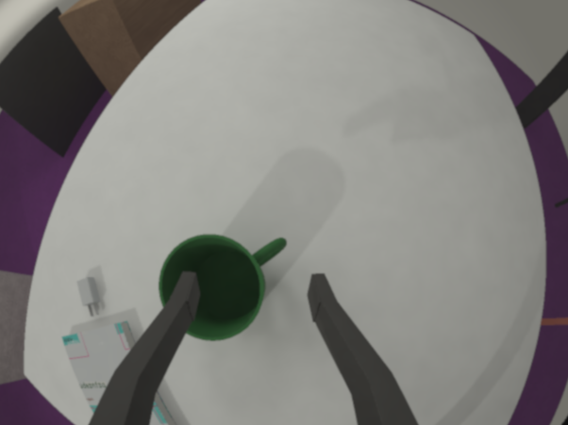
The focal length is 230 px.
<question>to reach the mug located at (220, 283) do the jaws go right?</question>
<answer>no</answer>
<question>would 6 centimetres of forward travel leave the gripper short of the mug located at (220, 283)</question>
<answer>yes</answer>
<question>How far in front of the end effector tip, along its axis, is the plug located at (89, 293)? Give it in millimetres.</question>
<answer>78 millimetres along the approach axis.</answer>
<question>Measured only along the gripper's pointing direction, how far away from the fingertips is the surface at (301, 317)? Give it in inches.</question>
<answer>About 2.9 inches.</answer>
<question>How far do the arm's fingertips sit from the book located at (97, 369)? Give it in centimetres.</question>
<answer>The fingertips are 31.2 centimetres from the book located at (97, 369).</answer>
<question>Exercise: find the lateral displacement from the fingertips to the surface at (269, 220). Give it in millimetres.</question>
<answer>18 millimetres right.</answer>
